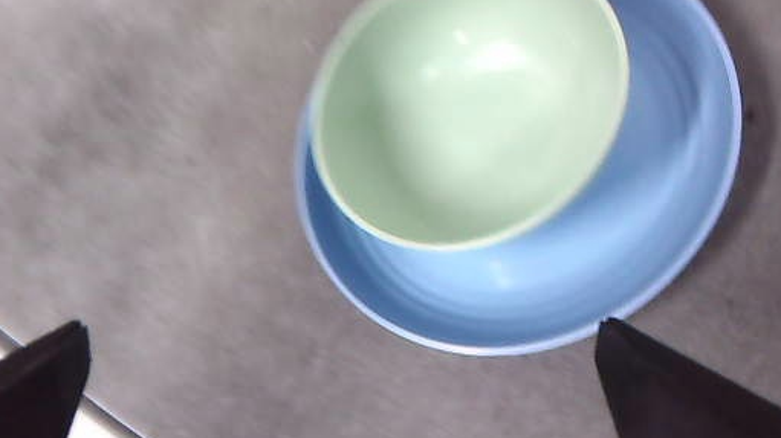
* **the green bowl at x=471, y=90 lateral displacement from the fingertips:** right by 6.4 centimetres
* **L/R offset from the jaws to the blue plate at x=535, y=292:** right by 8.4 centimetres
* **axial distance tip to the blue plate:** 16.0 centimetres
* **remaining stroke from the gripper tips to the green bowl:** 23.4 centimetres
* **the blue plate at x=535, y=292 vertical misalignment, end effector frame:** down by 8.5 centimetres
